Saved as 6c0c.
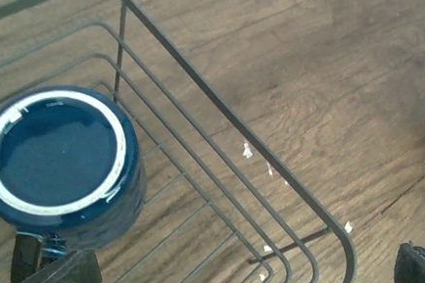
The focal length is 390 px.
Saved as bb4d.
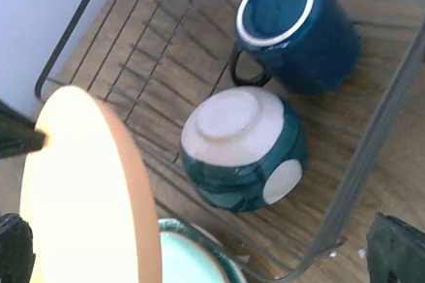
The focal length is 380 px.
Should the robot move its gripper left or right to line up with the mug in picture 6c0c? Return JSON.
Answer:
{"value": "left"}
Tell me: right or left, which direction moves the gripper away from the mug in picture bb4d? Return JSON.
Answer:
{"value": "left"}
